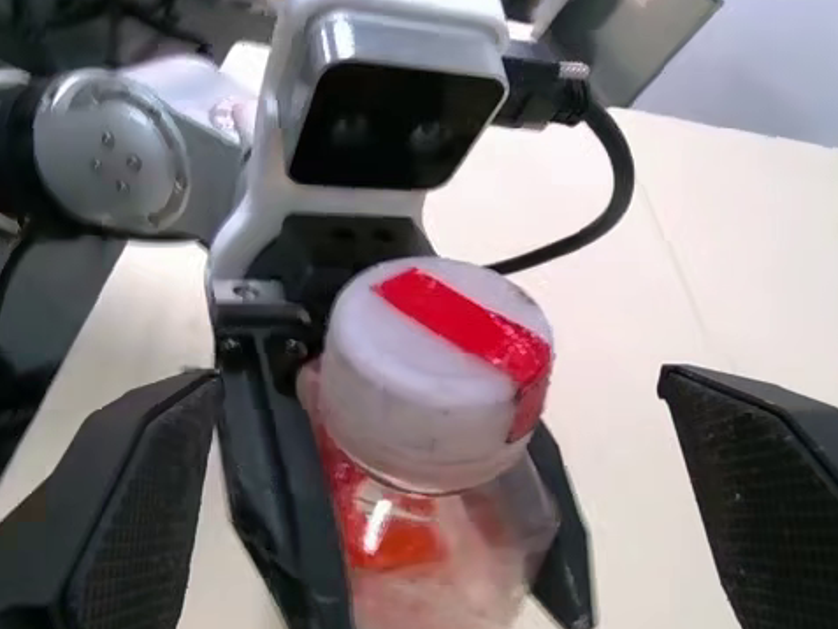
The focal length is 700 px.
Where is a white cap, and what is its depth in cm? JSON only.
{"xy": [427, 412], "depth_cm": 10.1}
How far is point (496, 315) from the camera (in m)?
0.112
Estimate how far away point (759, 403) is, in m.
0.081
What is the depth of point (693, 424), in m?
0.096
